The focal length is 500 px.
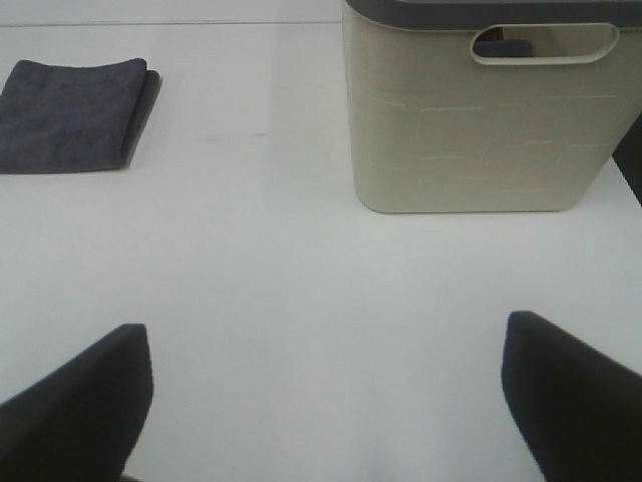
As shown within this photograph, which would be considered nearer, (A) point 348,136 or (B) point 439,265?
(B) point 439,265

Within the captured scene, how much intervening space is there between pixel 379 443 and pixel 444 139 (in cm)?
22.2

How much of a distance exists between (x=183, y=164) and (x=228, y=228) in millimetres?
102

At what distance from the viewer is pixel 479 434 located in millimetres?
343

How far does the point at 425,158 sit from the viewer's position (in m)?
0.398

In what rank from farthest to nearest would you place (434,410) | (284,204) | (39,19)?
1. (39,19)
2. (284,204)
3. (434,410)

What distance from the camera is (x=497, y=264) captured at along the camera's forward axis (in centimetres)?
43.0

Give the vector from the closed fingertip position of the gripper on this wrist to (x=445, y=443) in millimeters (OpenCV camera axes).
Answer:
(83, 116, 219)

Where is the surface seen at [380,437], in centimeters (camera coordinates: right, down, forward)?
(4.0, 14.4, 34.2)

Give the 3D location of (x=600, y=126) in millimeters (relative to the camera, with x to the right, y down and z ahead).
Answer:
(202, -71, 367)

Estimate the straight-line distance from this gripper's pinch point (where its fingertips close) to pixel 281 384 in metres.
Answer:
0.262

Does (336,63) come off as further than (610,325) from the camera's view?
Yes

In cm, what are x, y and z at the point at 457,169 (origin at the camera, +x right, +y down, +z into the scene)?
(11.1, -4.4, 40.9)

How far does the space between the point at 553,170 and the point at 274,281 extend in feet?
0.807

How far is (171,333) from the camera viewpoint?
1.291 feet

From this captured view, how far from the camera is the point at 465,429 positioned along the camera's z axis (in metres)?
0.345

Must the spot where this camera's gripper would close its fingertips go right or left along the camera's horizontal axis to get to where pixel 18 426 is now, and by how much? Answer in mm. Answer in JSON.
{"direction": "left", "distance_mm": 46}

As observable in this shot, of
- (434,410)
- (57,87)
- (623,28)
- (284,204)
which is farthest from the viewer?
(57,87)

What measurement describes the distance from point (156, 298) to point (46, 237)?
130 millimetres

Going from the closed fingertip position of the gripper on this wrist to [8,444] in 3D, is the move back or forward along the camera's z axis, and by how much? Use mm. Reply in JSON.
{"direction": "back", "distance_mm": 50}

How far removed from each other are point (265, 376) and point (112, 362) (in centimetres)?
28.4

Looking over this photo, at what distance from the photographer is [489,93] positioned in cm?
34.2

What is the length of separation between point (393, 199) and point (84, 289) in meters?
0.273

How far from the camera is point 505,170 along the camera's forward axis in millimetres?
411

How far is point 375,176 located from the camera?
0.425m

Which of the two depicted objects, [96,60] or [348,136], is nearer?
[348,136]

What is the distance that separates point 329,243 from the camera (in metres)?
0.447
